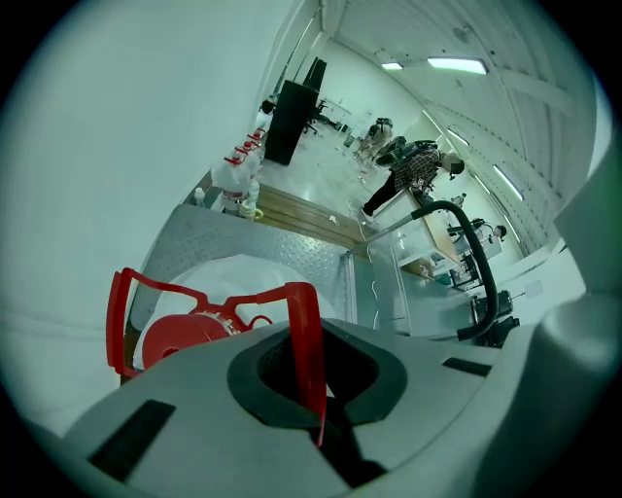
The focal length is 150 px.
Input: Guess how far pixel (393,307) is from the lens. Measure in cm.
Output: 52.7 cm
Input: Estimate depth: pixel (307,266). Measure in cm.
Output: 79.5 cm
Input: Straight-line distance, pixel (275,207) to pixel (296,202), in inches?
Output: 11.0 in
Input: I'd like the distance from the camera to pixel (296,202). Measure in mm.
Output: 1531 mm
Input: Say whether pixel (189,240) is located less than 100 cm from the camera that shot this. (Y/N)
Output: Y
